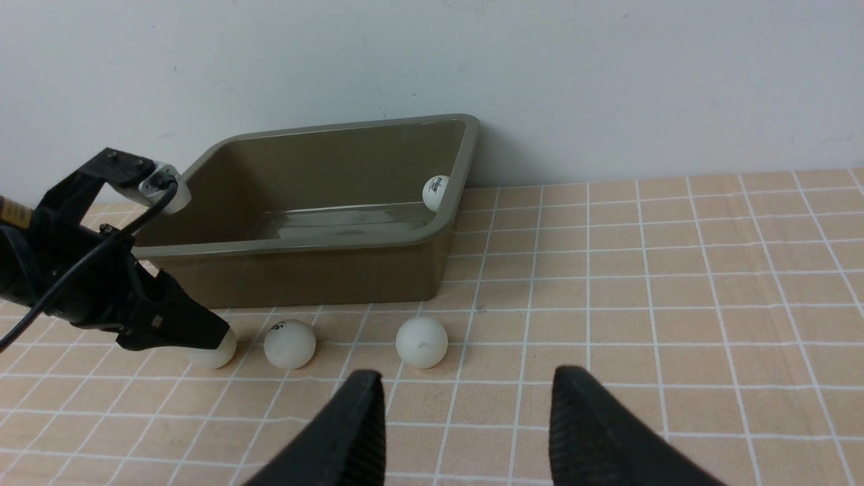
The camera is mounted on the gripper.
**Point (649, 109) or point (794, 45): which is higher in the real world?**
It's point (794, 45).

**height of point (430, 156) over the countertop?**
It's 53 mm up.

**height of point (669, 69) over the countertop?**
It's 113 mm up.

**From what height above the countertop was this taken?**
It's 345 mm up.

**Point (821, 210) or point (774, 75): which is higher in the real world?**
Point (774, 75) is higher.

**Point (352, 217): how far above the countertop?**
It's 0 mm up.

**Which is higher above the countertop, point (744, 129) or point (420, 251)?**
It's point (420, 251).

